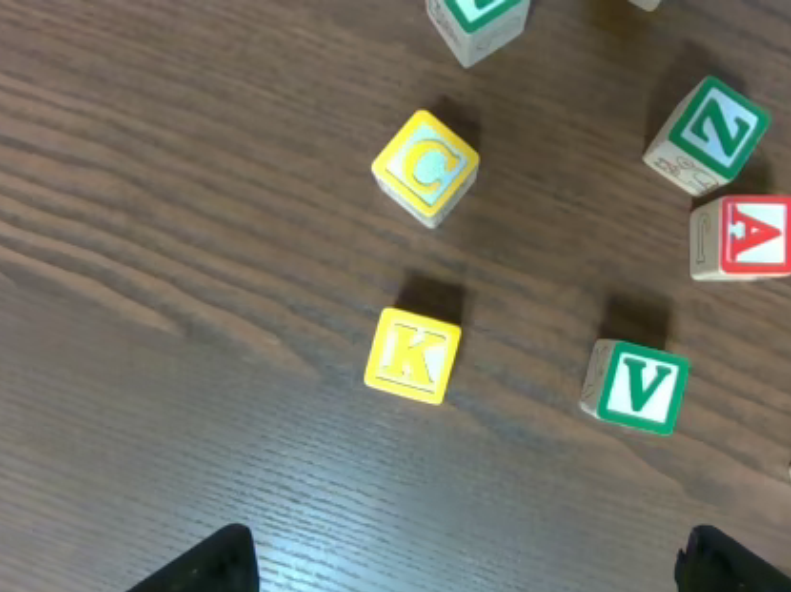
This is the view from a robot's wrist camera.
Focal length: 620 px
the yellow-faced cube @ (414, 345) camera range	22.8 centimetres
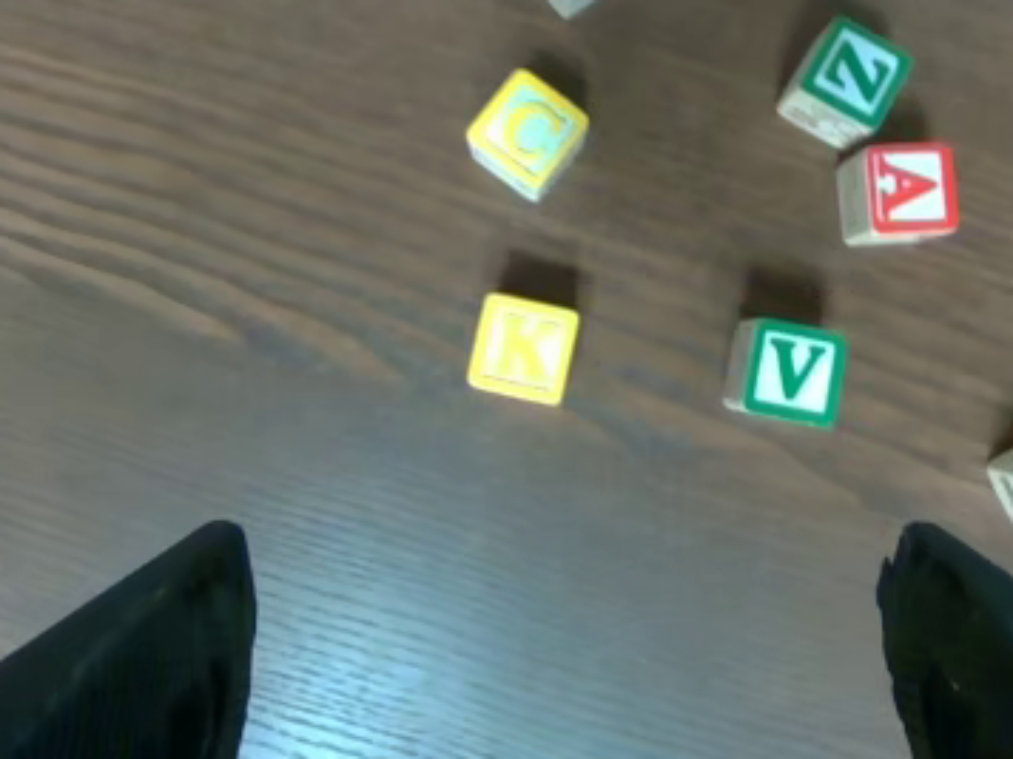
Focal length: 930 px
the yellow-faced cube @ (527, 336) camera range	29.3 centimetres
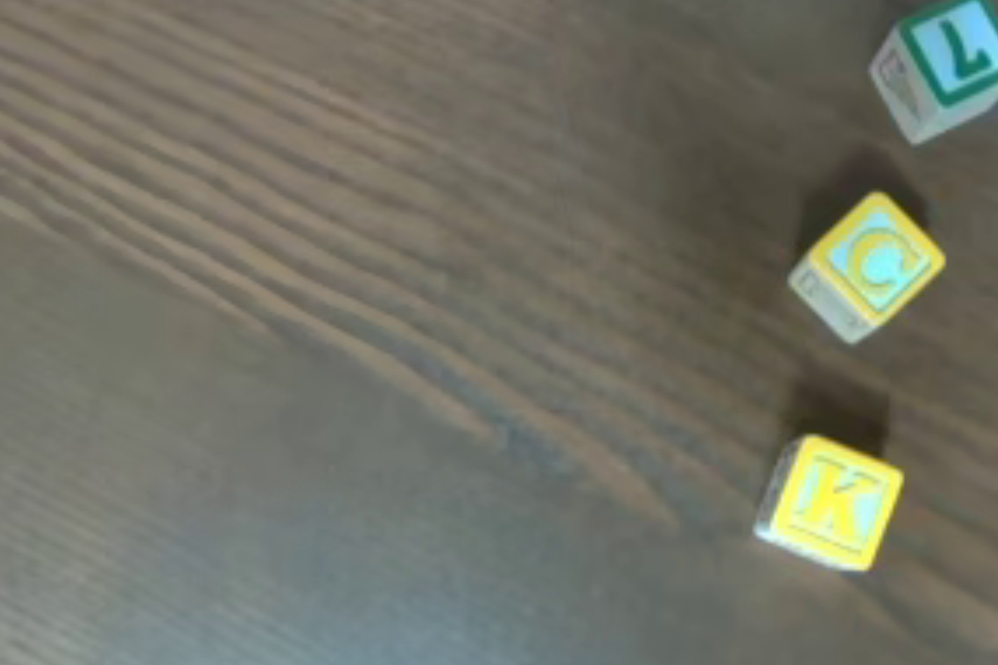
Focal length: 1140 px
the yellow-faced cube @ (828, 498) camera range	31.9 centimetres
